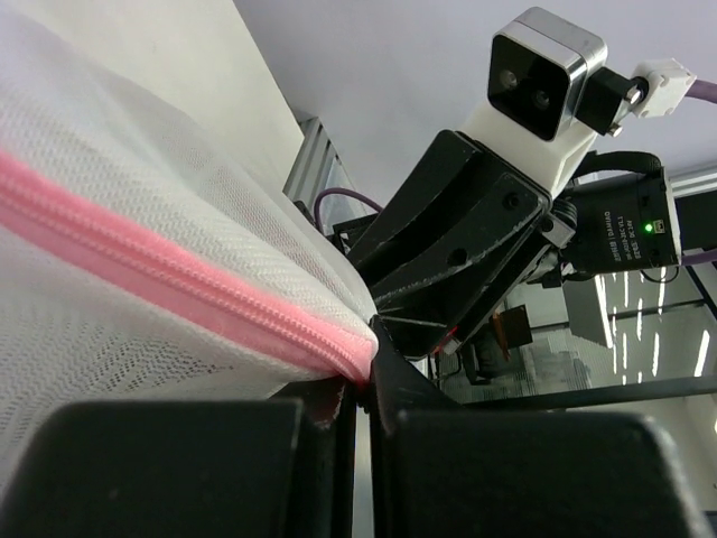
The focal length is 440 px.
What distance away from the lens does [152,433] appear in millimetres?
33

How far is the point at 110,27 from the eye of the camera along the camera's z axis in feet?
1.077

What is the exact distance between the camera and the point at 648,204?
22.7 centimetres

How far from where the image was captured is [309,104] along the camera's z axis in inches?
26.80

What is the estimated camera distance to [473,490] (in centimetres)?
3.0

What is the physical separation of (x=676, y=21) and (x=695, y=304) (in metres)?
3.843

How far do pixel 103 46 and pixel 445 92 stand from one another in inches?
18.36

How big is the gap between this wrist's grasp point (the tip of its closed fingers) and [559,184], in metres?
0.116

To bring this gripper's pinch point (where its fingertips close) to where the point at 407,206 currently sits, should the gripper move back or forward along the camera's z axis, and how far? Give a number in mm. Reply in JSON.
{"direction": "forward", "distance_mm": 52}

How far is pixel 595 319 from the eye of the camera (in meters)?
1.024

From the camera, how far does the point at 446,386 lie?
3855 millimetres

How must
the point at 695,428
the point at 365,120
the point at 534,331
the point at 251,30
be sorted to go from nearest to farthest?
the point at 251,30
the point at 365,120
the point at 695,428
the point at 534,331

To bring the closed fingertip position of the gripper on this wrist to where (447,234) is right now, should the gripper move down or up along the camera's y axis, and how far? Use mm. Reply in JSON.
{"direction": "up", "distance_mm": 34}

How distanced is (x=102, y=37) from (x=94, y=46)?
0.014m

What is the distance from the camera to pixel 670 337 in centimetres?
347.1

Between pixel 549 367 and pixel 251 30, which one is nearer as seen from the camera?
pixel 251 30

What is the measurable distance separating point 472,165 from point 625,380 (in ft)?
12.768

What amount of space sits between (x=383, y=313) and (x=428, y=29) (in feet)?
1.722

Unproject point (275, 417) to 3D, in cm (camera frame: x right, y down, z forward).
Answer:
(-0.7, 1.1, 3.4)

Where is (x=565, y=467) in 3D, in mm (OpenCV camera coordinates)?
(14, 14, 31)

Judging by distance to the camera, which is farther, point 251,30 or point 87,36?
point 251,30

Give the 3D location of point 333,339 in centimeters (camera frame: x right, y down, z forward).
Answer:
(-0.7, 1.6, 10.2)

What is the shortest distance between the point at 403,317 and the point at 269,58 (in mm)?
556

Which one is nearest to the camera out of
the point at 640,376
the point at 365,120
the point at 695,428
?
the point at 365,120

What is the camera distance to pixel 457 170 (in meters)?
0.196

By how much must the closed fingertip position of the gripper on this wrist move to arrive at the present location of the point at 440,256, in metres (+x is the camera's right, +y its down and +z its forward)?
(0.034, -0.025, 0.039)

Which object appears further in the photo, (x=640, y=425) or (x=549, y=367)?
(x=549, y=367)
